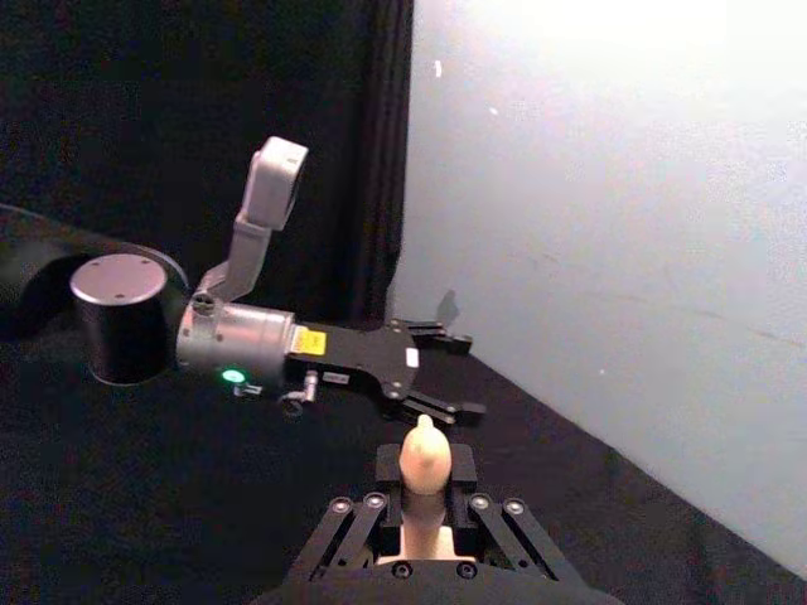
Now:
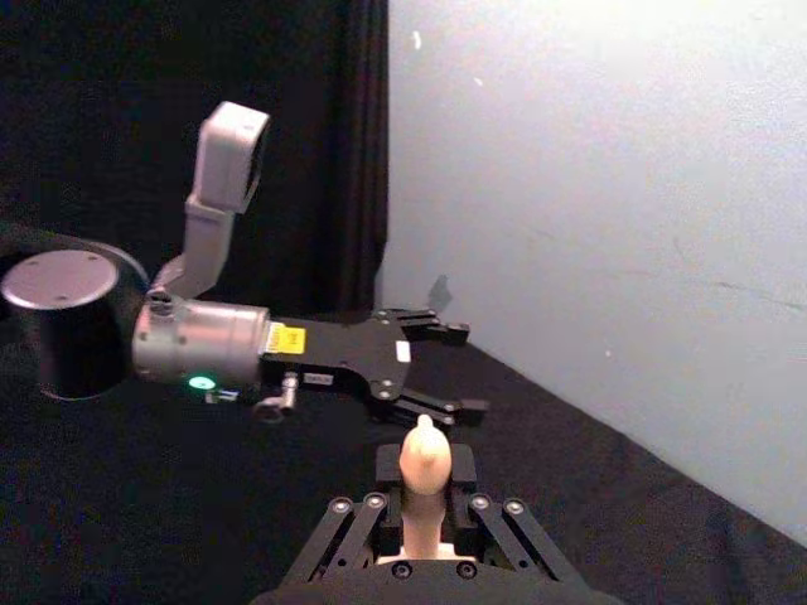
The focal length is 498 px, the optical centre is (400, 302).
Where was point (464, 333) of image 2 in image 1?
[468, 344]
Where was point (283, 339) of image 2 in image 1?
[306, 341]
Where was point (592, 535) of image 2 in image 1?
[573, 535]
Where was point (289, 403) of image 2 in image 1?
[310, 398]
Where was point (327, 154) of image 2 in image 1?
[346, 167]
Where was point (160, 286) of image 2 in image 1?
[204, 289]
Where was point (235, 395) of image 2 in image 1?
[259, 389]
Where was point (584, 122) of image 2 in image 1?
[589, 156]
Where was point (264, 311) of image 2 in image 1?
[290, 316]
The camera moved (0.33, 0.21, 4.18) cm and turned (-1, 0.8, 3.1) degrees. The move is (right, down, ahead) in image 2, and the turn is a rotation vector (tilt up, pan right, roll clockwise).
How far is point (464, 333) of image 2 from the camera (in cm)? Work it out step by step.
Match in image 1: (468, 344)
Lens distortion: small
With the camera's turn undone = (468, 344) rotated by (1, -0.8, -3.1) degrees = (463, 332)
Shift in x = 463 - 464 = -1 px, too small to triangulate
Depth by eye ≈ 37.8 cm
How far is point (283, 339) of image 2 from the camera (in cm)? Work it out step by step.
Match in image 1: (306, 341)
Lens distortion: small
With the camera's turn undone = (306, 341) rotated by (1, -0.8, -3.1) degrees = (301, 338)
Shift in x = 301 - 283 = 18 px
Pixels from centre = 301 - 400 = -99 px
Depth = (focal length × move right - pixels from centre × move ahead) / shift = (498 × 0.33 - (-99) × 4.18) / 18 = (164.34 - (-413.82)) / 18 = 578.16 / 18 = 32.1 cm
